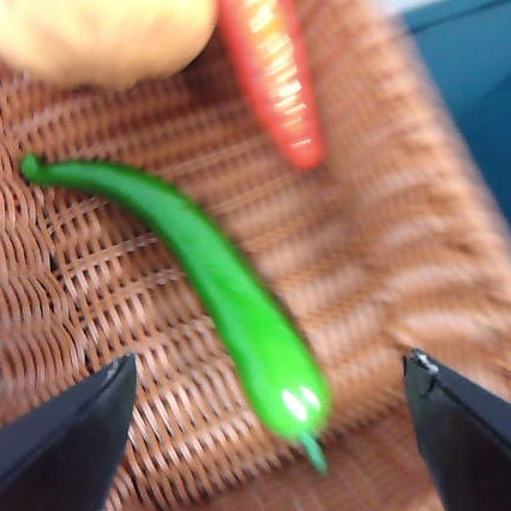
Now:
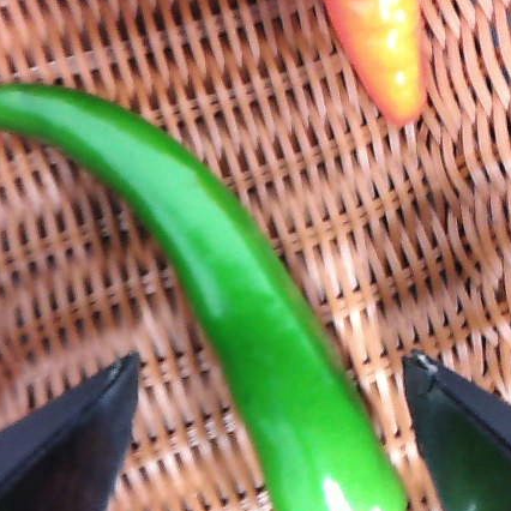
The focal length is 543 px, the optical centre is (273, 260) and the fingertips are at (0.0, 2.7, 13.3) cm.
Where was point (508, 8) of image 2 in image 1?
[354, 102]
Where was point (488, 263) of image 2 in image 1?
[373, 250]
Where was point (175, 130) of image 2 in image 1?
[172, 181]
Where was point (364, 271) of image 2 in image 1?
[300, 261]
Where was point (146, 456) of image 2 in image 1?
[166, 390]
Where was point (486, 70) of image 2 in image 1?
[348, 135]
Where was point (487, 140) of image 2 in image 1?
[357, 176]
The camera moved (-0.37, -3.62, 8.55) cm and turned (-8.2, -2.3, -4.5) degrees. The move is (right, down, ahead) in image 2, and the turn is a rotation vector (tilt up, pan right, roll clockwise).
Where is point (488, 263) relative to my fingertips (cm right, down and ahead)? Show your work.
In image 1: (373, 250)
Lens distortion: small
Without the rotation = (373, 250) rotated by (8.2, 2.3, 4.5) degrees = (401, 180)
Parallax in x = 401 - 488 = -87 px
Pixels from centre = 401 - 273 = 128 px
Depth = (focal length × move right - pixels from centre × move ahead) / parallax = (543 × (-0.37) - 128 × 8.55) / (-87) = (-200.91 - 1094.4) / (-87) = -1295.31 / (-87) = 14.9 cm
Right of the camera = (x - centre x) × depth / focal length = (488 - 273) × 14.9 / 543 = 5.9 cm
Down from the camera = (y - centre y) × depth / focal length = (263 - 260) × 14.9 / 543 = 0.1 cm
From the fingertips = (right, down, depth) - fingertips = (5.9, 0.1, 14.9) - (0.0, 2.7, 13.3) = (5.9, -2.6, 1.6) cm
Between the fingers? no
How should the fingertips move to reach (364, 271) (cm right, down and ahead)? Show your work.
In image 1: (300, 261)
Lens distortion: small
Without the rotation = (300, 261) rotated by (8.2, 2.3, 4.5) degrees = (325, 186)
Parallax in y = 186 - 271 = -85 px
Pixels from centre = 186 - 260 = -74 px
Depth = (focal length × move down - pixels from centre × move ahead) / parallax = (543 × (-3.62) - (-74) × 8.55) / (-85) = (-1965.66 - (-632.7)) / (-85) = -1332.96 / (-85) = 15.7 cm
Right of the camera = (x - centre x) × depth / focal length = (364 - 273) × 15.7 / 543 = 2.6 cm
Down from the camera = (y - centre y) × depth / focal length = (271 - 260) × 15.7 / 543 = 0.3 cm
From the fingertips = (right, down, depth) - fingertips = (2.6, 0.3, 15.7) - (0.0, 2.7, 13.3) = (2.6, -2.4, 2.4) cm
Between the fingers? no
